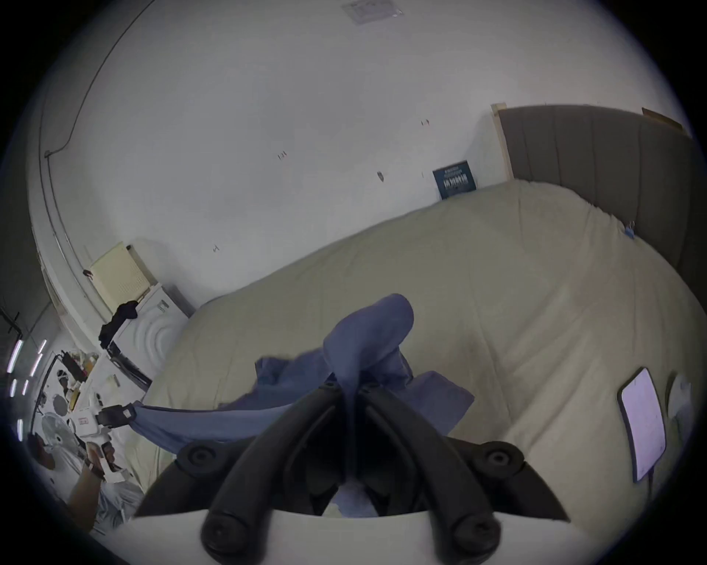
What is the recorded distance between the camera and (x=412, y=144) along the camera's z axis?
0.73 meters

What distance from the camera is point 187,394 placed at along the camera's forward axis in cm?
48.7

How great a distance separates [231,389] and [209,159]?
40.10 inches

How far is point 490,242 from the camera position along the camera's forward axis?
1.421ft

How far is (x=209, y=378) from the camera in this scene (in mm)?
515

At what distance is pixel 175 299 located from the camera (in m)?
1.30

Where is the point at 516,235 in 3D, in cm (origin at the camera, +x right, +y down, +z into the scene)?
(39.3, -11.4, 39.8)

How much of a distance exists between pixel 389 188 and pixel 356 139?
0.25 meters

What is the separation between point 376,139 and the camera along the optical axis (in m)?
0.73

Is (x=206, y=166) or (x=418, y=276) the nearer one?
(x=418, y=276)

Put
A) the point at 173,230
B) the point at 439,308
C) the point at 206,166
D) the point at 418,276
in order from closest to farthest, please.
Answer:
1. the point at 439,308
2. the point at 418,276
3. the point at 206,166
4. the point at 173,230

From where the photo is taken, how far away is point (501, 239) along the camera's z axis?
0.42m

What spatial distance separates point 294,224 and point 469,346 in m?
0.90

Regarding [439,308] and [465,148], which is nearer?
[439,308]

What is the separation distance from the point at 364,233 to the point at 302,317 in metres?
0.46

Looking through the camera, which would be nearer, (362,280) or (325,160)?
(362,280)

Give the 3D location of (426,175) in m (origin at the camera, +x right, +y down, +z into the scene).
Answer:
(0.317, -0.469, 0.801)

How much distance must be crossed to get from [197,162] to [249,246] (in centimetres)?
54.9

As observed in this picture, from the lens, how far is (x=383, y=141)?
731 millimetres

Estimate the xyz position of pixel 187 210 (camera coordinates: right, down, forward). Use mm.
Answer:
(-944, -410, 899)

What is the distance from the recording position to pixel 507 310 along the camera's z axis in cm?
28.8

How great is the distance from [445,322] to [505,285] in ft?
0.46

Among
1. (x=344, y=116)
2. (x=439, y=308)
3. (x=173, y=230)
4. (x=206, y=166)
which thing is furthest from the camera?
(x=173, y=230)
